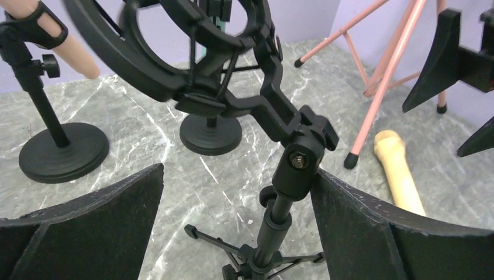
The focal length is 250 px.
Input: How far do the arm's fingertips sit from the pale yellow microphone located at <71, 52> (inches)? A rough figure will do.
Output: 13 inches.
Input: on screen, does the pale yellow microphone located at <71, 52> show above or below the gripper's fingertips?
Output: Above.
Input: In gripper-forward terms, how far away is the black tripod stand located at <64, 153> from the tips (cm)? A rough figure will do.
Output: 13 centimeters.
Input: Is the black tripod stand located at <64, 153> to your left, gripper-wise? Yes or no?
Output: Yes.
